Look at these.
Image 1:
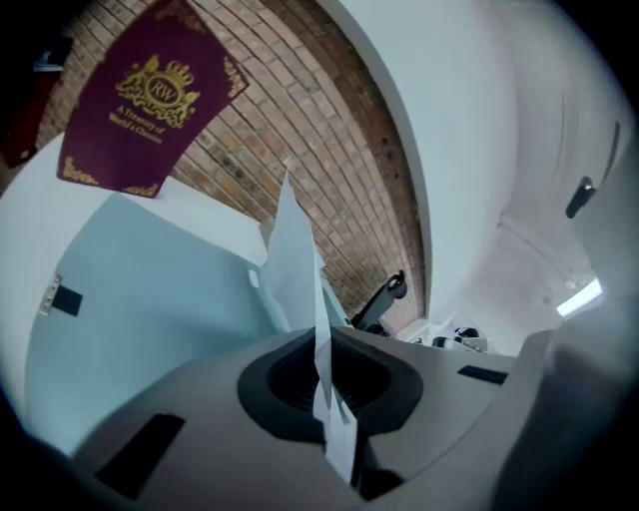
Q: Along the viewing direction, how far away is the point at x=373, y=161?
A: Approx. 59.7 cm.
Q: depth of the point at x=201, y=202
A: Approx. 25.8 cm.
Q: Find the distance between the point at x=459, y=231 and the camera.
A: Approx. 94.9 cm.
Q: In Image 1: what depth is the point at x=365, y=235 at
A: Approx. 84.3 cm.
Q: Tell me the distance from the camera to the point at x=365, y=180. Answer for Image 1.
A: Approx. 64.4 cm.
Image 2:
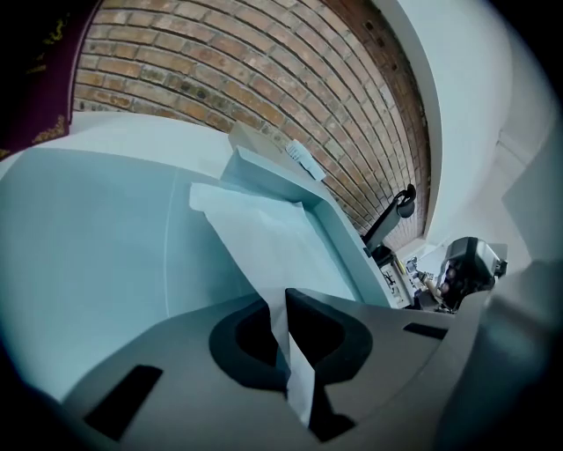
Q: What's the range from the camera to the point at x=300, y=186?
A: Approx. 19.8 cm.
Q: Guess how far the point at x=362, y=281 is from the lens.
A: Approx. 17.9 cm.
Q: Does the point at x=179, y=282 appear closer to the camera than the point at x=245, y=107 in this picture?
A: Yes.
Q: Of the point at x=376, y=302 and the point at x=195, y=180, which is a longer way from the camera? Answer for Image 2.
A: The point at x=376, y=302.
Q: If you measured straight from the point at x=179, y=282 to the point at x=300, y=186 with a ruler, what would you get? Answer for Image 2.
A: Approx. 18.7 cm.
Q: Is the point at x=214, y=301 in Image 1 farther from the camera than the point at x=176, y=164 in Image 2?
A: Yes.
